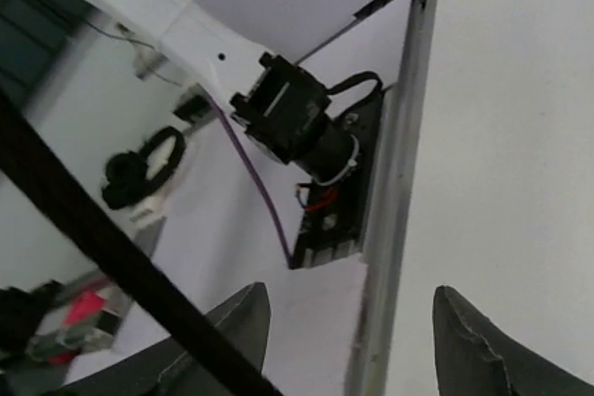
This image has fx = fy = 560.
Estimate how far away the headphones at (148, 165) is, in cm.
102.7
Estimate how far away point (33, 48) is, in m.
2.476
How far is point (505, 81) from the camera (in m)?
0.516
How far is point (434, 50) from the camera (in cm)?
63.3
